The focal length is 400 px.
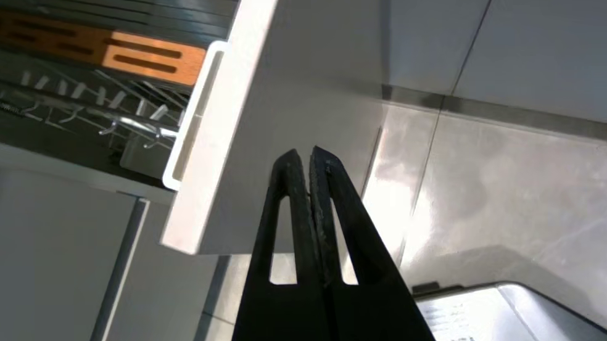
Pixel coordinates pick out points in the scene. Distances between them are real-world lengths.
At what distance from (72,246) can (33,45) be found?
29.0 centimetres

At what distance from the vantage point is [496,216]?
35.00 inches

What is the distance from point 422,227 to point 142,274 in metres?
0.604

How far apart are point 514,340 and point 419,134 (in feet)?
1.572

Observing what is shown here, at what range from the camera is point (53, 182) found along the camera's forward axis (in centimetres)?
41.7

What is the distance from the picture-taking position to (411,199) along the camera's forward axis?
36.75 inches

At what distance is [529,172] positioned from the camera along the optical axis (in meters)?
0.890

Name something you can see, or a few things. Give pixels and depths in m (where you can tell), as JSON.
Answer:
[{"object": "white caddy", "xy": [190, 116]}, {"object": "slotted wooden strip", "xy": [123, 52], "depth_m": 0.485}]

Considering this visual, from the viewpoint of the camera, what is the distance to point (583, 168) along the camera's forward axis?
34.28 inches

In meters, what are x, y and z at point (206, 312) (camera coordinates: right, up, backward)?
(-0.244, -0.351, -0.970)

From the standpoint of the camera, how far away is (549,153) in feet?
2.919

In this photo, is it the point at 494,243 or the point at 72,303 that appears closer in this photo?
the point at 72,303

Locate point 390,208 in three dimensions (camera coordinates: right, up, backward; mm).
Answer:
(194, -88, -944)

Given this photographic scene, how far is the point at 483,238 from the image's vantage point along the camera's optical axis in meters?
0.887

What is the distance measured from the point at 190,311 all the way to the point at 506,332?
1.910 feet

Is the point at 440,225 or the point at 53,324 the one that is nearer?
the point at 53,324

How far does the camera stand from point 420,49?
700mm

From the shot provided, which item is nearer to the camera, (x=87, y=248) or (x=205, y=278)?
(x=87, y=248)
